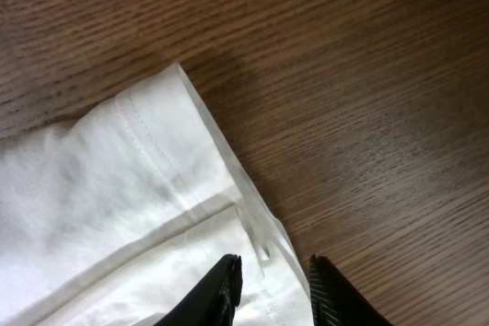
I'm aiming for the white cloth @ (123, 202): left or right from here?
left
Along the direction of approach, how far does the white cloth lie ahead of the tips (cm)? Number only.
4.4
